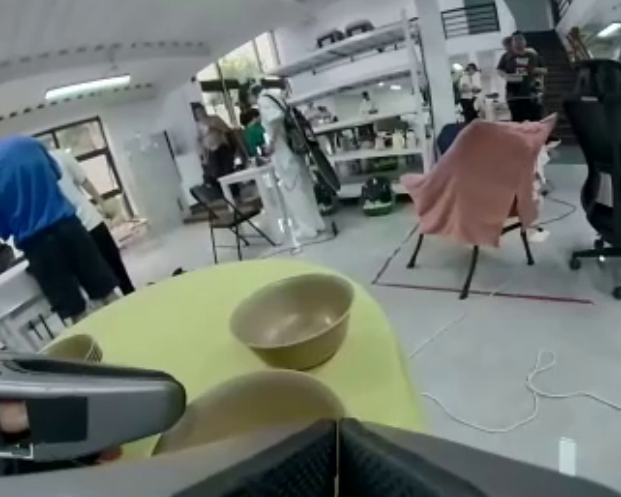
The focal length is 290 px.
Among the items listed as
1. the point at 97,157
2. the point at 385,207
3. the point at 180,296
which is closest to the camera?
the point at 180,296

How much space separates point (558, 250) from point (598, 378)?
3.624 feet

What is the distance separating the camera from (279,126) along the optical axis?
2511mm

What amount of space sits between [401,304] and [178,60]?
4938mm

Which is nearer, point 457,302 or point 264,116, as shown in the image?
point 457,302

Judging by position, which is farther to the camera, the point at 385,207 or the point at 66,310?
the point at 385,207

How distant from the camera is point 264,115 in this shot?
2473 millimetres

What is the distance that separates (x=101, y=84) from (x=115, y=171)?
1755 mm

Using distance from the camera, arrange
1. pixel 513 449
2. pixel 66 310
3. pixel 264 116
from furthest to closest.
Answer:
pixel 264 116 > pixel 66 310 > pixel 513 449

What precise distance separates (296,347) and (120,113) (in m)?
6.239

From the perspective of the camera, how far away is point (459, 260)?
1788 millimetres

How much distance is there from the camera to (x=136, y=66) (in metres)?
3.820

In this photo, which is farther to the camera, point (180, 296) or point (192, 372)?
point (180, 296)

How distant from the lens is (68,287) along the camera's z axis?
133.9 centimetres

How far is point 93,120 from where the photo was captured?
4.524 metres

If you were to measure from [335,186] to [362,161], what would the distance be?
5.100ft

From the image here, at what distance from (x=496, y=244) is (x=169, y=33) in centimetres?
468.0

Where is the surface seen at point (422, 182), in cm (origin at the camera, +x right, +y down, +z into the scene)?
(56.7, -34.4, 142.1)

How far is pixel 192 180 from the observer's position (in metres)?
5.720

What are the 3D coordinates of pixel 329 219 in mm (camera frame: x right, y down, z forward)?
(218, -332, 3323)

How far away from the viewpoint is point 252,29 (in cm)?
385.1

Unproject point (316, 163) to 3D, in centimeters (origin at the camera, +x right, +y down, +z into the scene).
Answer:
(4.7, -77.6, 263.4)

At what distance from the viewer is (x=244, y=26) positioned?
3818 millimetres
